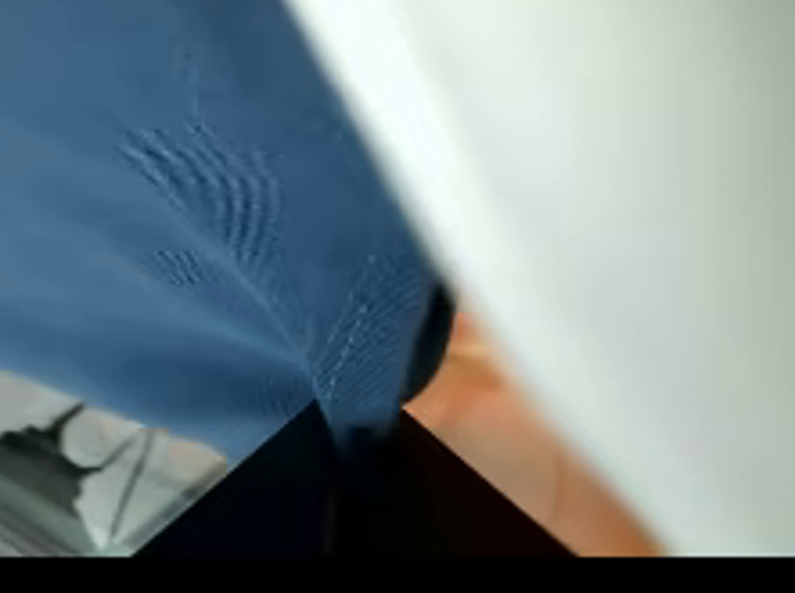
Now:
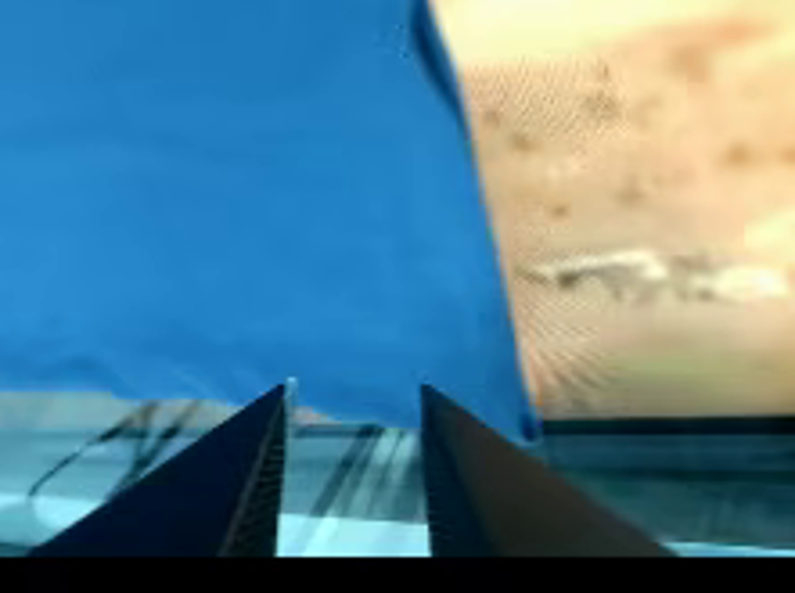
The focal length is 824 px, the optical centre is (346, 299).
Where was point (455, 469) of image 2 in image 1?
on the gripper
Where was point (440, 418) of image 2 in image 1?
on the gripper
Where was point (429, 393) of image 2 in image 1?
on the gripper
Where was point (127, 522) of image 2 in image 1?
on the gripper
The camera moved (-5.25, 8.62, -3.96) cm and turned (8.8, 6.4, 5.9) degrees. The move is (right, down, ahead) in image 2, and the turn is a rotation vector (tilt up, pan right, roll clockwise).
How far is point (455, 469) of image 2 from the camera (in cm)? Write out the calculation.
Match in image 1: it moves with the camera, so can't triangulate
Estimated depth ≈ 15.4 cm
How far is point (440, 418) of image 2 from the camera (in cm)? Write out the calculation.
Match in image 1: it moves with the camera, so can't triangulate
Estimated depth ≈ 17.5 cm
